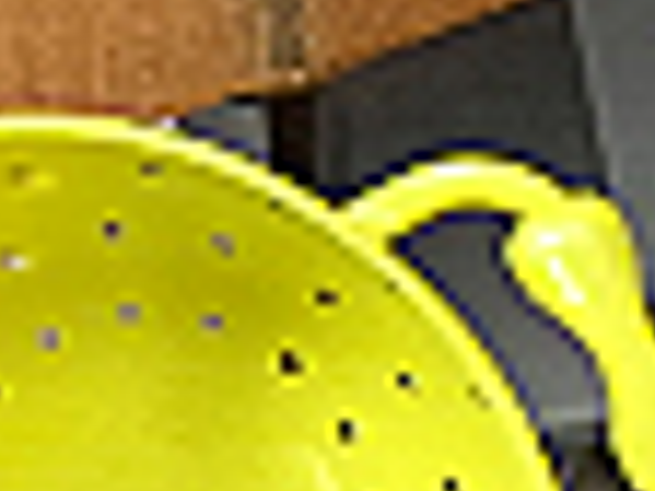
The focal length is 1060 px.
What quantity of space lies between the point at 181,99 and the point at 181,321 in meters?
0.855

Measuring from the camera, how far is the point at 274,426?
165mm

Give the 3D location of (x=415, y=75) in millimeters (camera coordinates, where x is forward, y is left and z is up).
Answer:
(588, -50, 95)

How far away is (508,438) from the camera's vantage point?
0.145 metres

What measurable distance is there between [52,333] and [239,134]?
0.463 m

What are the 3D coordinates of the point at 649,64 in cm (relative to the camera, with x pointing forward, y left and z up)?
(45.8, -14.2, 8.0)

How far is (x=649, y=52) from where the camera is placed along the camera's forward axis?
0.459 meters

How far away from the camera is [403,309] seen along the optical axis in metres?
0.144

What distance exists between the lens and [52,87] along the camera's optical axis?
3.592 feet

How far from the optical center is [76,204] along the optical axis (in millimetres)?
150

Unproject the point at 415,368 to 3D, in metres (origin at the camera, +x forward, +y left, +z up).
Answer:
(0.150, -0.013, -0.017)

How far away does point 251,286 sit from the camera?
0.156 metres

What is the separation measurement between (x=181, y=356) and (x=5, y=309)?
2.7cm

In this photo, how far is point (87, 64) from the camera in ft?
3.513

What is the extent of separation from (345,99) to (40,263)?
479 mm

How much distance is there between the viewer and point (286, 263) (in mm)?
151
